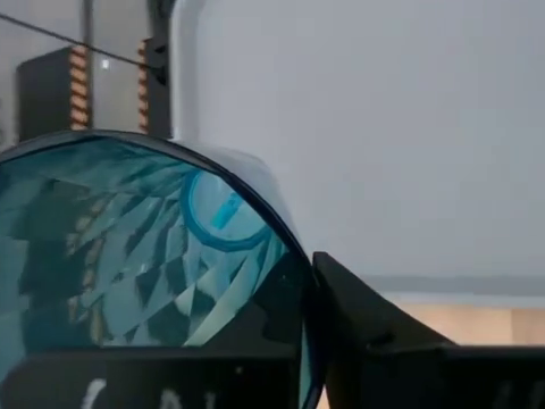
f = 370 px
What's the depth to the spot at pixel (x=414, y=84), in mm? About 320 millimeters
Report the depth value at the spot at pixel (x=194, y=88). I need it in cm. About 41.0 centimeters
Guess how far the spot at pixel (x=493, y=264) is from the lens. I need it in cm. About 29.3 centimeters
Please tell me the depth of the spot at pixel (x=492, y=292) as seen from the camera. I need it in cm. About 28.7 centimeters
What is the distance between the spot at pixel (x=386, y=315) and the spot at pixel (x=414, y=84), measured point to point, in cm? About 30.1 centimeters
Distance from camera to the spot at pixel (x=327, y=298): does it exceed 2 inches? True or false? True
